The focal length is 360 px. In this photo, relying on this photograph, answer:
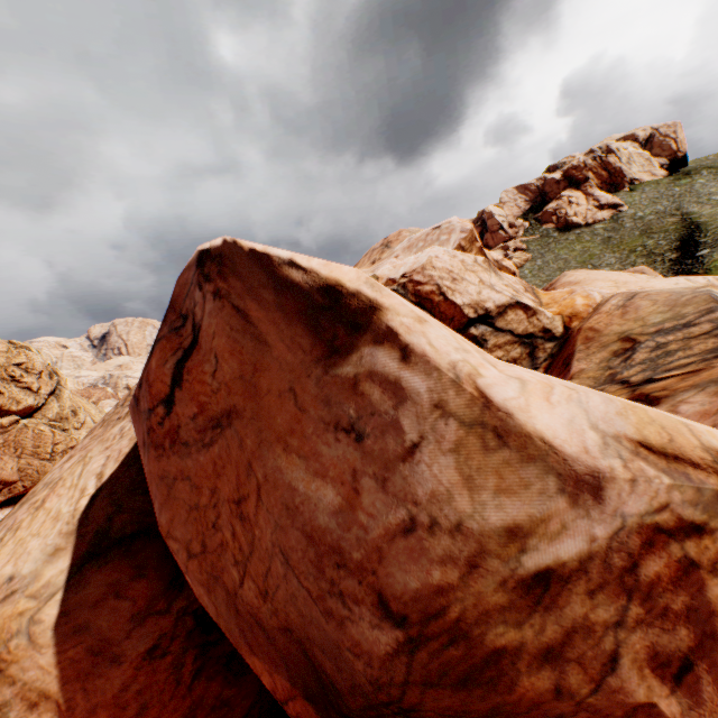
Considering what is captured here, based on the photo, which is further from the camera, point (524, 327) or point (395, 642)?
point (524, 327)

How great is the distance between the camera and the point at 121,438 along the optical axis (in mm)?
12031

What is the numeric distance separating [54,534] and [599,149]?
10148cm

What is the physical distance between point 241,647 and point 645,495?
7549mm

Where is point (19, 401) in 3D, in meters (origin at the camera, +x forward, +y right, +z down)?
(49.44, -46.73, 5.79)

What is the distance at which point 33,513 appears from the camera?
10.5 metres

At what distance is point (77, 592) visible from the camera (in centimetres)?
862

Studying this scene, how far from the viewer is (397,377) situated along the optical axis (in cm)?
438

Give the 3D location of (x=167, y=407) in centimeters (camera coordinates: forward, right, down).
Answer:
(726, -387, 99)

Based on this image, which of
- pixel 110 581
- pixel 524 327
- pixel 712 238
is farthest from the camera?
pixel 712 238

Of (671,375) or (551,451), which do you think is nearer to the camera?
(551,451)

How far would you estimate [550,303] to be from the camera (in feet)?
64.1

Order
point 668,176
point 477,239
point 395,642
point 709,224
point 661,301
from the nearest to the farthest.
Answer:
1. point 395,642
2. point 661,301
3. point 477,239
4. point 709,224
5. point 668,176

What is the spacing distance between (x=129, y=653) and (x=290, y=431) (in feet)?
26.1

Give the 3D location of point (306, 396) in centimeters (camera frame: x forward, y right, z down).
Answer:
(506, -74, 53)

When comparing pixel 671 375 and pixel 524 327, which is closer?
pixel 671 375

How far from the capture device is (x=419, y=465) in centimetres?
423

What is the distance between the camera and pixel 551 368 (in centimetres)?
1655

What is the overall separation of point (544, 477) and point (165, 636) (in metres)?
10.2

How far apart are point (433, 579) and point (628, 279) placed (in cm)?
3116

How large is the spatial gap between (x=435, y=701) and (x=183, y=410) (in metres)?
5.90

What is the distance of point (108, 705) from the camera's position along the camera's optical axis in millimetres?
8312

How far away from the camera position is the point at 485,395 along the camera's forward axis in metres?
4.05
